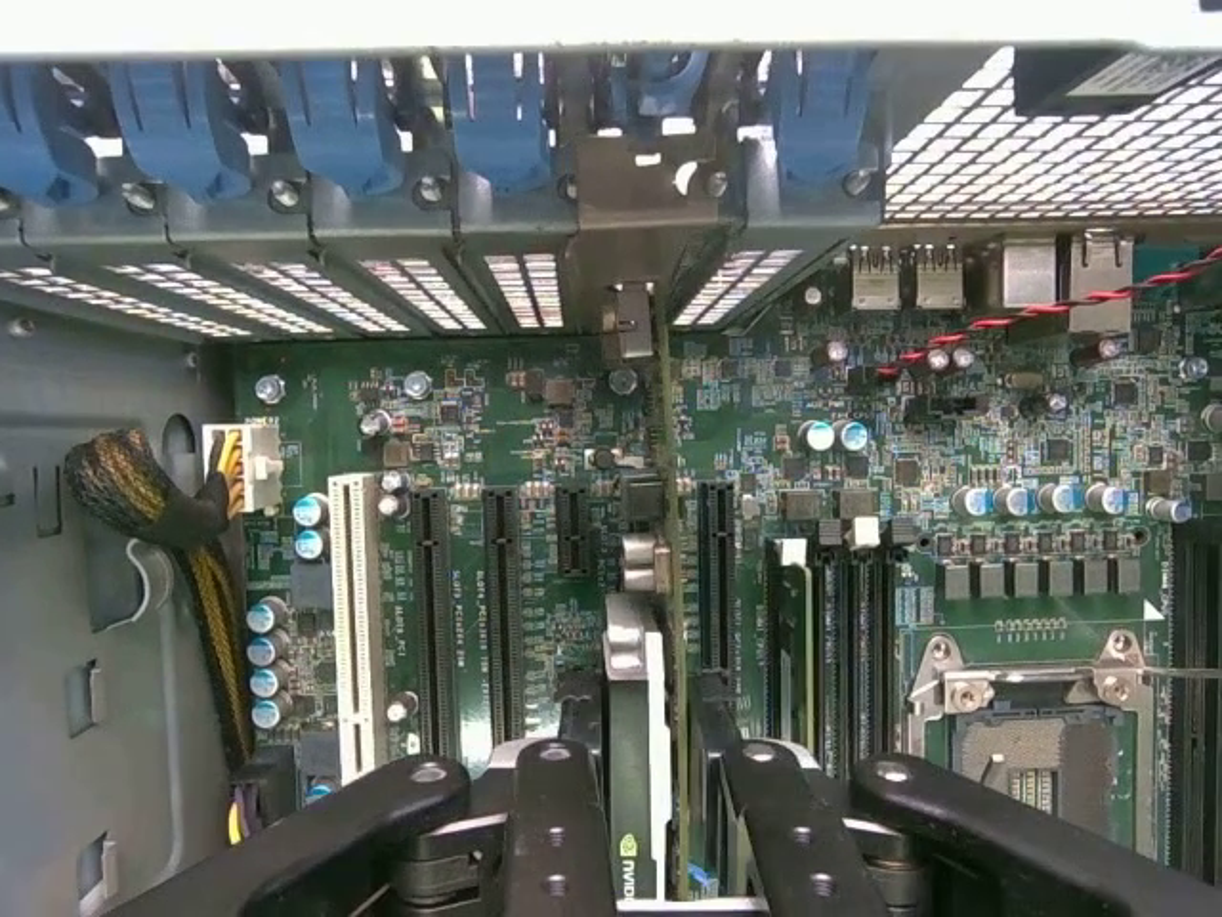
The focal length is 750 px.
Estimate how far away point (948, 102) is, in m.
0.114
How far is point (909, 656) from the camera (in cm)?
22.3
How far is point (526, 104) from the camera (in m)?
0.093
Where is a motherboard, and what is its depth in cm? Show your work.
Location: (913, 558)
Edge pixels: (273, 510), (1172, 570)
Apparent span = sqrt((1172 - 273)**2 + (570 - 510)**2) = 901 px
Actual span ~ 26.8 cm
Distance = focal length * actual span / apparent span = 750 * 26.8 / 901 = 22.3 cm
